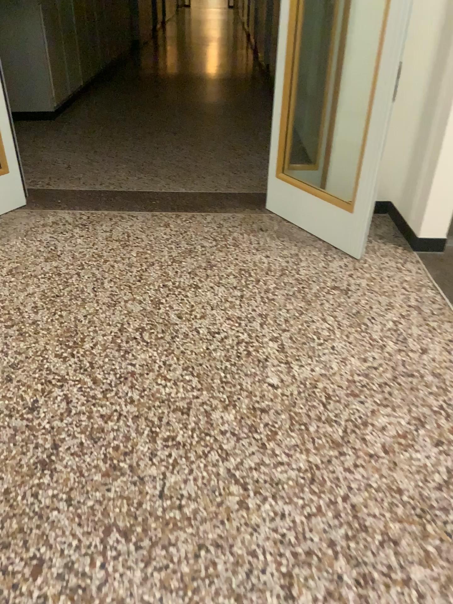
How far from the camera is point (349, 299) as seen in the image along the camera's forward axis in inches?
103

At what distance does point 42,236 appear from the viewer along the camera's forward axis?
320 cm

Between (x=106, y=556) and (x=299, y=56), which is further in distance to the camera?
(x=299, y=56)

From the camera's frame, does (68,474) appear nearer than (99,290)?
Yes

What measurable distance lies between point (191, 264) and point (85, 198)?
1274 mm

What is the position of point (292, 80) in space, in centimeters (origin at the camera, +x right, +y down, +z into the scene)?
(41, -133, 309)

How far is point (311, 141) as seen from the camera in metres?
3.62

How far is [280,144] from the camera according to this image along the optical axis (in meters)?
3.32

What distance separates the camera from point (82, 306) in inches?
99.2

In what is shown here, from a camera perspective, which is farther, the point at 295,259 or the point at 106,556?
the point at 295,259

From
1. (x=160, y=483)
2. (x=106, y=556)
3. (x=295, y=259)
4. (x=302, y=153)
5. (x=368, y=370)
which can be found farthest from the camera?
(x=302, y=153)

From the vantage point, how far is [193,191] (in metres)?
3.79

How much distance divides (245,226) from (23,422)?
1.98 metres

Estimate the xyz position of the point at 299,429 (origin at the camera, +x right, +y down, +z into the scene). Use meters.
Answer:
(0.28, 0.50, 1.88)

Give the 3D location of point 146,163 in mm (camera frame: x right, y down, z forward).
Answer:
(-702, -1176, 4438)

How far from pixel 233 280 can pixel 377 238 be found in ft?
3.61

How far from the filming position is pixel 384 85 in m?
2.45

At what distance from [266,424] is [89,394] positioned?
0.71 meters

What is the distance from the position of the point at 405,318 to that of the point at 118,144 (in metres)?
3.52

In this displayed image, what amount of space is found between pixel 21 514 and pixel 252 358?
3.54 ft

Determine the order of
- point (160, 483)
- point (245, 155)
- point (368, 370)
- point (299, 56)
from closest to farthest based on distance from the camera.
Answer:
point (160, 483)
point (368, 370)
point (299, 56)
point (245, 155)

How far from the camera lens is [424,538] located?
152 centimetres

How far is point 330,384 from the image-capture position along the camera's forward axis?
2086mm
